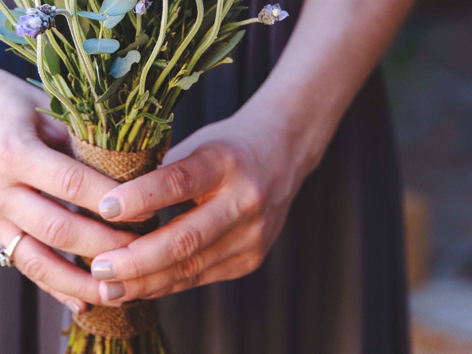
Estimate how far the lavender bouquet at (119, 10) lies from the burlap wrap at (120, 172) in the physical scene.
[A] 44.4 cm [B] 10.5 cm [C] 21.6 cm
[B] 10.5 cm

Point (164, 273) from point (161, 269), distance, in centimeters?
0.6 cm

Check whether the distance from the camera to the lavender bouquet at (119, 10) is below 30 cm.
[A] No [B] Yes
[A] No

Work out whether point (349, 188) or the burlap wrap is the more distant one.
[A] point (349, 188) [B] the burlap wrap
[A] point (349, 188)

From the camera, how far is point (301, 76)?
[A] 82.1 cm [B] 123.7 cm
[A] 82.1 cm

